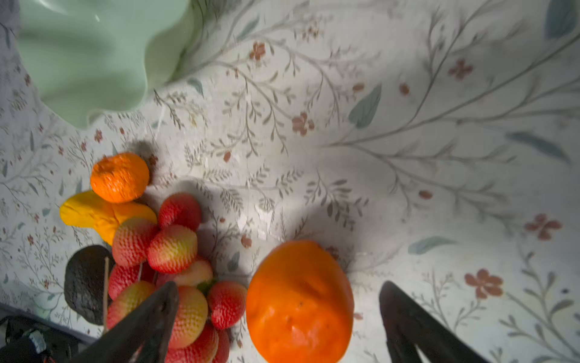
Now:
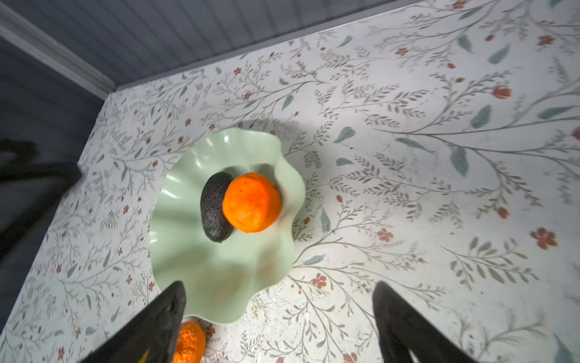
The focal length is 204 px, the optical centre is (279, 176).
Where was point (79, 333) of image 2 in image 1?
[38, 217]
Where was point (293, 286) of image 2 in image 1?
[228, 73]
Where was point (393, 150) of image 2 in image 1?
out of view
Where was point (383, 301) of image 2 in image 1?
on the gripper
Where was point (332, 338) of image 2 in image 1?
[278, 108]
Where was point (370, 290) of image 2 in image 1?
[318, 33]
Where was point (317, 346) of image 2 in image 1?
[263, 123]
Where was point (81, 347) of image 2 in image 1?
[45, 227]
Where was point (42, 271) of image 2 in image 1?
out of view
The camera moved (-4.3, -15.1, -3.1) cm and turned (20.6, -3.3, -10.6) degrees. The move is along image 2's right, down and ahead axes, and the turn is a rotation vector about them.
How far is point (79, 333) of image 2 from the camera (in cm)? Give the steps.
Match in image 1: (38, 217)
Lens distortion: small, but non-square pixels can throw off triangulation
Depth by eye ≈ 36.1 cm
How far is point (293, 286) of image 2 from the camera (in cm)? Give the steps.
Match in image 1: (228, 73)
Lens distortion: small, but non-square pixels can throw off triangulation
Depth by eye ≈ 25.0 cm
